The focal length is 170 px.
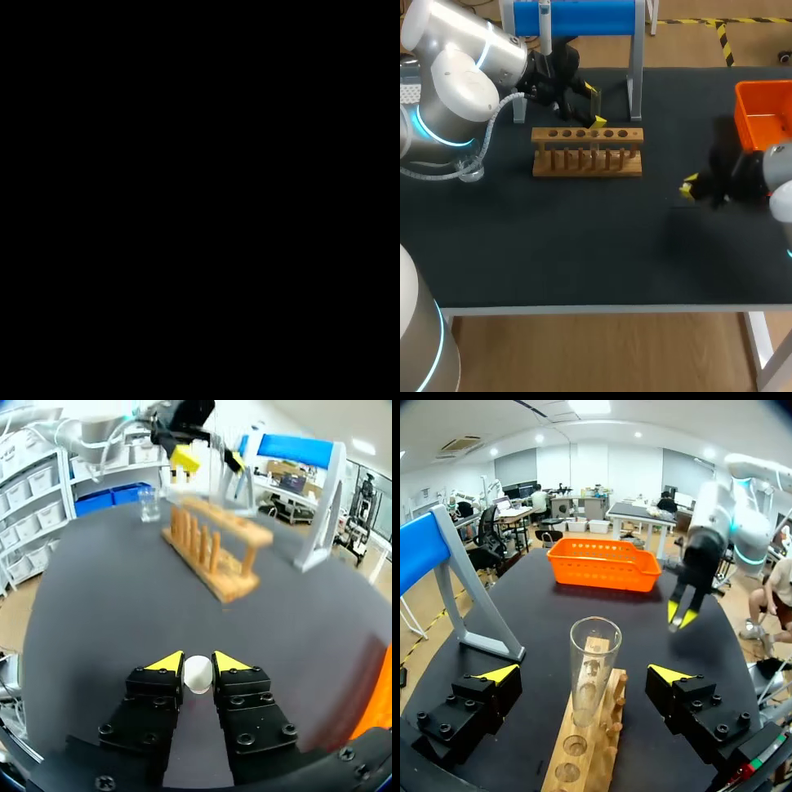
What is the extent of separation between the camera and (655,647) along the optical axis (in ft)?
1.025

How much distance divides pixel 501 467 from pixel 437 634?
19.325 feet

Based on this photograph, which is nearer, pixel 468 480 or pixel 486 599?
pixel 486 599

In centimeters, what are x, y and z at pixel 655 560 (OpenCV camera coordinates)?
(17.3, -10.2, 47.2)

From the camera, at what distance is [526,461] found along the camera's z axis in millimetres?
4003

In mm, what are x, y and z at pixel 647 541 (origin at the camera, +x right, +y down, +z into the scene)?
(854, -915, 2697)

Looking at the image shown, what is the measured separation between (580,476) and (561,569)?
16.458 ft

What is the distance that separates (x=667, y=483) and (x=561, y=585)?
531.0 centimetres

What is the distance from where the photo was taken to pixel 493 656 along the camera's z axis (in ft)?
0.881

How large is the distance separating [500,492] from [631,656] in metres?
3.420

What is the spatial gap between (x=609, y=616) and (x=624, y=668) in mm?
130

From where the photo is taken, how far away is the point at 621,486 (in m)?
4.188

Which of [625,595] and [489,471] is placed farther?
[489,471]

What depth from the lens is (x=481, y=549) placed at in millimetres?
1198

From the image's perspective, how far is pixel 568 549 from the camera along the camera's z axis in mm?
541

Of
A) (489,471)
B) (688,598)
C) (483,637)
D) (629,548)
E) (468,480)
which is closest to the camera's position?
(483,637)

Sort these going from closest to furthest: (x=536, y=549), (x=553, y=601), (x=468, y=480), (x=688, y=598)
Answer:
(x=553, y=601) < (x=688, y=598) < (x=536, y=549) < (x=468, y=480)

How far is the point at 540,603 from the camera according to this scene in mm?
401

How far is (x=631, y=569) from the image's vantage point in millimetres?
409

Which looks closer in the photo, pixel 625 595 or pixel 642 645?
pixel 642 645

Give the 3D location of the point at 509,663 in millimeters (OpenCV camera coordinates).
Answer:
(-153, 120, 262)

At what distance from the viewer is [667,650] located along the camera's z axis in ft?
0.999

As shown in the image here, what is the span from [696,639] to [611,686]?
0.224 m
